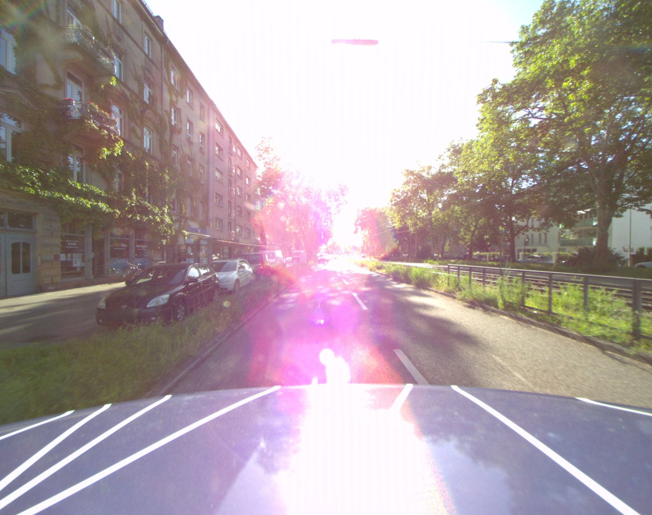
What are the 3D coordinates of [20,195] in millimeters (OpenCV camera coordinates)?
(-11802, -2391, 9783)

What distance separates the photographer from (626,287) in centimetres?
1365

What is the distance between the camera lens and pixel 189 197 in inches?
921

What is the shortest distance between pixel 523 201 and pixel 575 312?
124 feet

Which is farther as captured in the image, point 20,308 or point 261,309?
point 20,308

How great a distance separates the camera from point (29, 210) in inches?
405

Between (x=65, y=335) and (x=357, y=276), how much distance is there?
16.5 meters

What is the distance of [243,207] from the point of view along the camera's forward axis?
39.0m

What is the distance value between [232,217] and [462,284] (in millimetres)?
30346

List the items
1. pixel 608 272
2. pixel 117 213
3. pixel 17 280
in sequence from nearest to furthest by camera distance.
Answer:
pixel 17 280, pixel 117 213, pixel 608 272

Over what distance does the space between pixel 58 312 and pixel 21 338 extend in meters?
2.90

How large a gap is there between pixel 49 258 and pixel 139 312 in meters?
9.75

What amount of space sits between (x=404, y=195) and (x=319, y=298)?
1684 inches

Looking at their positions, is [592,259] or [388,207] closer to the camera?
[592,259]

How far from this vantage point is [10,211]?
31.7 ft

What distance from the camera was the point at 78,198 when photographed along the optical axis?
1222 centimetres

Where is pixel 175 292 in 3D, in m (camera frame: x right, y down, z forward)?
(-3.85, 0.89, 6.56)

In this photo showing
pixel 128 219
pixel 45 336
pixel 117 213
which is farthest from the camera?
pixel 128 219

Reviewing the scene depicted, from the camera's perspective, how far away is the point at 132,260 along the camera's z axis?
53.1 ft

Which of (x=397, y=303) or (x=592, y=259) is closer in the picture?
(x=397, y=303)

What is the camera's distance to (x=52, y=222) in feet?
36.7

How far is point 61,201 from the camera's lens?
446 inches

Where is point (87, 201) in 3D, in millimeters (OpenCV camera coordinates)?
(-11886, -2790, 12655)
